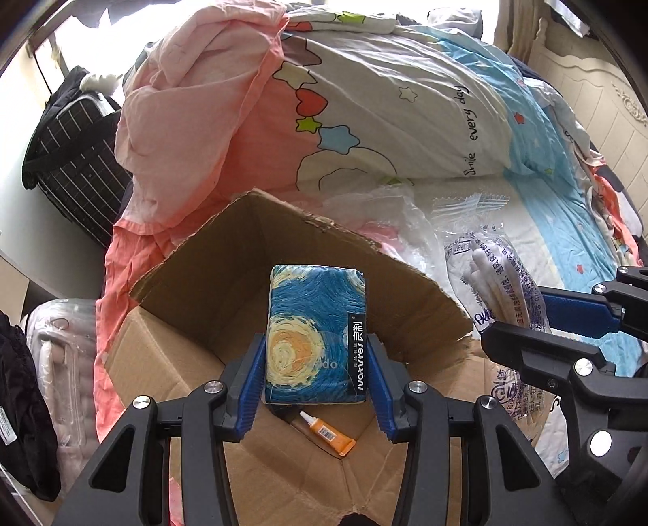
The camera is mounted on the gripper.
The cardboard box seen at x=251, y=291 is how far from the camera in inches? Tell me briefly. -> In this image, the depth of the cardboard box seen at x=251, y=291 is roughly 13.2 inches.
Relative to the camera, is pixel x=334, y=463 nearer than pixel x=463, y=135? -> yes
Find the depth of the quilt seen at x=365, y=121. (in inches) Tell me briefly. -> The depth of the quilt seen at x=365, y=121 is 12.6 inches.
